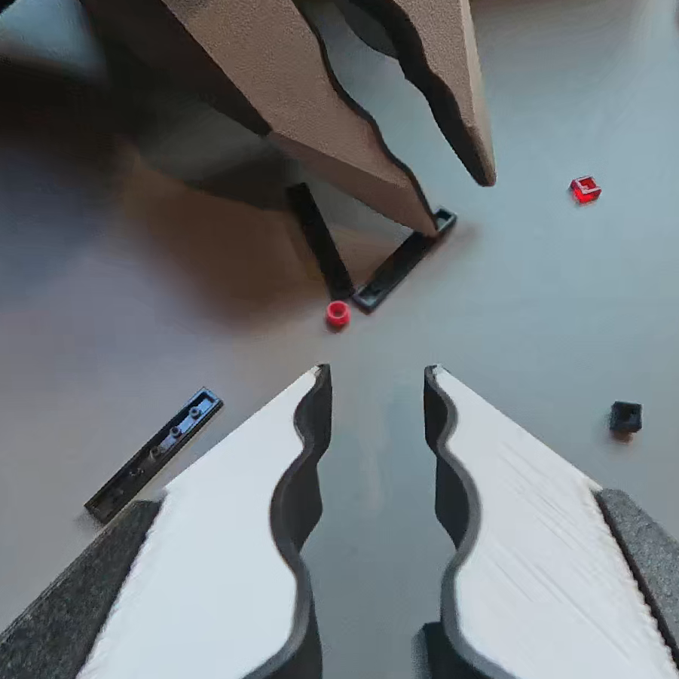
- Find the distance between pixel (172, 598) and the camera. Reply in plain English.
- Depth: 7.4cm.
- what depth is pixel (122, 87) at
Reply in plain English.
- 25.5cm or so.
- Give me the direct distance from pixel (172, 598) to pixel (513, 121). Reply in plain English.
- Roughly 21.9cm.
